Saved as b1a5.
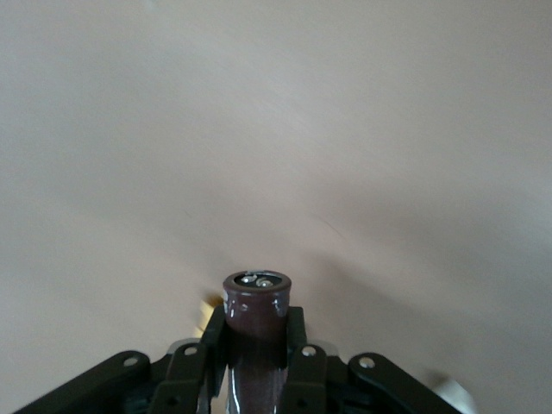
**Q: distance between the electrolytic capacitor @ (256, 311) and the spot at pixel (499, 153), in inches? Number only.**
7.0

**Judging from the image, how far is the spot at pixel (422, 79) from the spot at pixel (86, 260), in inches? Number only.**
12.0

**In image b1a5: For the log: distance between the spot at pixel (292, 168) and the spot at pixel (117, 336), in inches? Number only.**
8.8

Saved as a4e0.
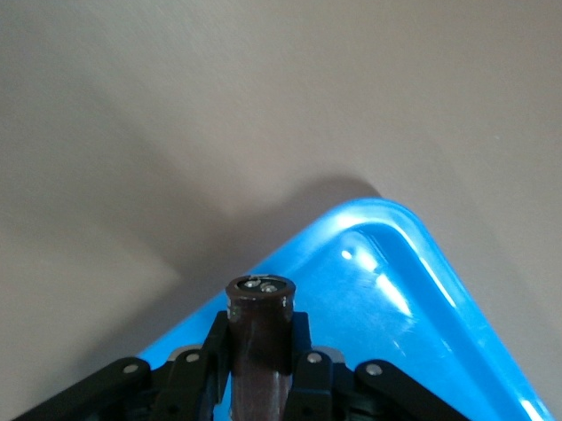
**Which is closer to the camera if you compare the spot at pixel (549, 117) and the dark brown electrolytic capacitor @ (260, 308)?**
dark brown electrolytic capacitor @ (260, 308)

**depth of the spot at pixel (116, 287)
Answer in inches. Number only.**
7.9

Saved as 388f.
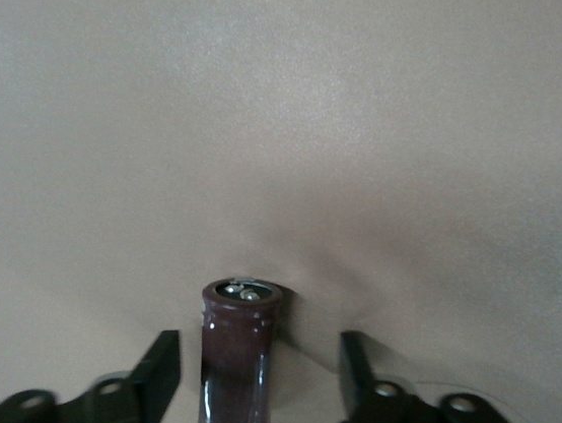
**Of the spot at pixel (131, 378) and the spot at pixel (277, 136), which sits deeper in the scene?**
spot at pixel (277, 136)

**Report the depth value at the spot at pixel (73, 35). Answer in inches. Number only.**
6.6

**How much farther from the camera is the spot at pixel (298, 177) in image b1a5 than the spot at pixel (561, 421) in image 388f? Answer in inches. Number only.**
4.1

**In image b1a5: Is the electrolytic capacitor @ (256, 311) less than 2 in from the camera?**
nope

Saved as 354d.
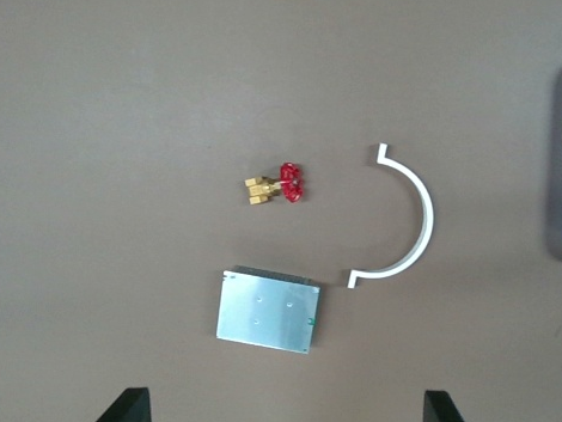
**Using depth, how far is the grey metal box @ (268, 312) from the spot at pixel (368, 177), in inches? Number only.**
9.0

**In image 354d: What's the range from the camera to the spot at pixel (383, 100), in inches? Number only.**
24.0

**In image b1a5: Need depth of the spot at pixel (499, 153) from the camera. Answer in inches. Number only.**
8.1

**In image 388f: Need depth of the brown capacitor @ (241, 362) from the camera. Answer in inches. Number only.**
5.3

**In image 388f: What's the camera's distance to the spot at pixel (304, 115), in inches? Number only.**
5.8

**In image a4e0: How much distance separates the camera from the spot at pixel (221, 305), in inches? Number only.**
6.9

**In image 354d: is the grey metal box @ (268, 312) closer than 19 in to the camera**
nope

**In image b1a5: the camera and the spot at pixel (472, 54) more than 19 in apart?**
nope

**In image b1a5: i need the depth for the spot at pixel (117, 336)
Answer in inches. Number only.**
11.9

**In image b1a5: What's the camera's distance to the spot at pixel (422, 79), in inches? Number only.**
8.2

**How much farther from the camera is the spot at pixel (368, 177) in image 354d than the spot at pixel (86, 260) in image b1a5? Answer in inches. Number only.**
12.8

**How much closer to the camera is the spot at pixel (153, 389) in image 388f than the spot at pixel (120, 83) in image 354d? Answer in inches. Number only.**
20.6

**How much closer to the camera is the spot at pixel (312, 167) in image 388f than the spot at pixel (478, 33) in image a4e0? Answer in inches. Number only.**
1.7

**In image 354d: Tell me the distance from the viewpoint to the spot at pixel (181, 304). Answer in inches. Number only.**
26.8

